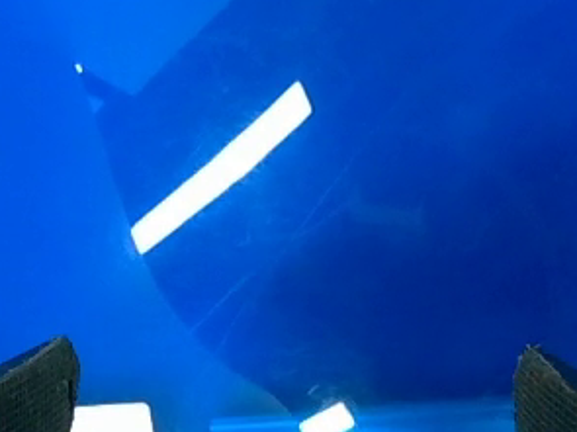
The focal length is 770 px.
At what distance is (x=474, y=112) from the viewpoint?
0.21 m

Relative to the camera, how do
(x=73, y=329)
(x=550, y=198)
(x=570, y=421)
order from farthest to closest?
(x=73, y=329) → (x=550, y=198) → (x=570, y=421)

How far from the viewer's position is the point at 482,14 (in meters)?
0.21

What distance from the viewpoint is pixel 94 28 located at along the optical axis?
0.741ft

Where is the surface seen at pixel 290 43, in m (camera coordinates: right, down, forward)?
(0.001, -0.048, 0.217)

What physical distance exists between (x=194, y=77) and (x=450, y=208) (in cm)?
8.1

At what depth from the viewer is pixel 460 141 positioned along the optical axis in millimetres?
210

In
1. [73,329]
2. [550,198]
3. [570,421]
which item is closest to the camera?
[570,421]

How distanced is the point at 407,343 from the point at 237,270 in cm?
5.3

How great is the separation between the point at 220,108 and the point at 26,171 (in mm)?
62

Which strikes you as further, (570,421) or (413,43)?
(413,43)

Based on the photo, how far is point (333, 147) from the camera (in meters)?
0.22

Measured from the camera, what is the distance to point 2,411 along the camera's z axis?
116 mm

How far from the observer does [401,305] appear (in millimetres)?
215

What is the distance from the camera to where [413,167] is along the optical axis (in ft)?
0.70

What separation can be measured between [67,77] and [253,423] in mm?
115

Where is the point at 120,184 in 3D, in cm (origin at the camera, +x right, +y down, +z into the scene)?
(-4.9, -0.9, 22.7)

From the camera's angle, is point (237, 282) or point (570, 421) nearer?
point (570, 421)

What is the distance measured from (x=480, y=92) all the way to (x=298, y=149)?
52mm

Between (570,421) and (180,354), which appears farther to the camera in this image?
(180,354)

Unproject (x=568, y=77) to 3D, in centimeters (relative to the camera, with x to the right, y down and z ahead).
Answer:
(7.5, -3.7, 20.5)

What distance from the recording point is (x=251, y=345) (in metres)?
0.22
